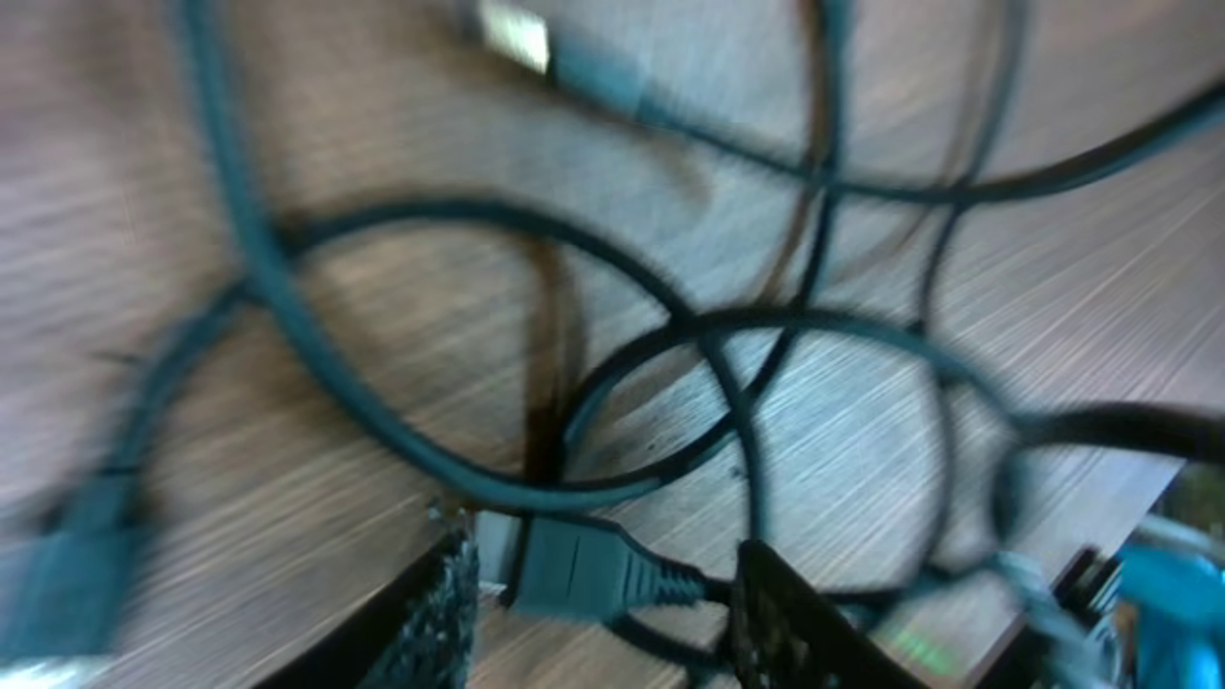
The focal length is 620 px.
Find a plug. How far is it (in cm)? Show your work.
Position in the image: (571, 565)
Opposite edges: (589, 621), (595, 520)
Span in pixels = √((595 − 589)² + (621 − 520)²) = 101 px
Actual span ≈ 2.2 cm
Depth = focal length × actual span ÷ span in pixels = 620 × 2.2 ÷ 101 = 13.5 cm
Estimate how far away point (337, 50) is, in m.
0.092
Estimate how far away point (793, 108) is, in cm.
14.9
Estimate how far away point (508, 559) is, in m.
0.131
